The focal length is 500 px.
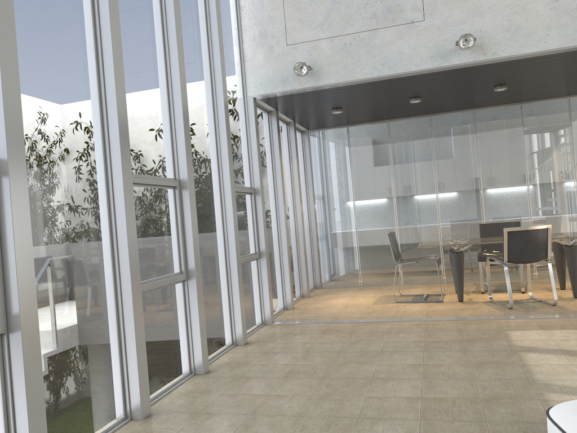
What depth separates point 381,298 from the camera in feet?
23.1

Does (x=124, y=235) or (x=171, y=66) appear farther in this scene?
(x=171, y=66)

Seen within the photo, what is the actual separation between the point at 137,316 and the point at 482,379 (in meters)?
2.39

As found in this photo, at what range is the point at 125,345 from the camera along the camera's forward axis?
10.7 ft

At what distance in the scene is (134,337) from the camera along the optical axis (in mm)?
3238

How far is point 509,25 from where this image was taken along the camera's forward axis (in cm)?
511

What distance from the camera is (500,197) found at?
7.73 meters

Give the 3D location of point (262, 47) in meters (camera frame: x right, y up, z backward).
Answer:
(-0.31, 1.98, -5.85)

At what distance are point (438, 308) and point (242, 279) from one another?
243cm

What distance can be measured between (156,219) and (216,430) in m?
1.61

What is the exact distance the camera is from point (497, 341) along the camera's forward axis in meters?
4.38

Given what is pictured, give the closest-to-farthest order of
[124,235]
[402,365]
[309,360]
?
[124,235], [402,365], [309,360]

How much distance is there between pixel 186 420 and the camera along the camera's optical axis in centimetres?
317

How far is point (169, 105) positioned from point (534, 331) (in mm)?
3848

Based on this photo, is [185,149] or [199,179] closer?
[185,149]

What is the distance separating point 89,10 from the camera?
3238 millimetres

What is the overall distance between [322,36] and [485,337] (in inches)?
142

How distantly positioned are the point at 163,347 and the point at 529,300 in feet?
14.5

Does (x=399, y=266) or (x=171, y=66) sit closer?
(x=171, y=66)

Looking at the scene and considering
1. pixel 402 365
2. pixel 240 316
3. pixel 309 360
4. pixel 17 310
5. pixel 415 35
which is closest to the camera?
pixel 17 310

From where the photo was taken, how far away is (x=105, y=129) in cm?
326

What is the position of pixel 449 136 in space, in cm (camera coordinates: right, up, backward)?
(254, 127, -790)

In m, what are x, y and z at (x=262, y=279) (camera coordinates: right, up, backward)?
(-0.30, -0.74, -5.89)
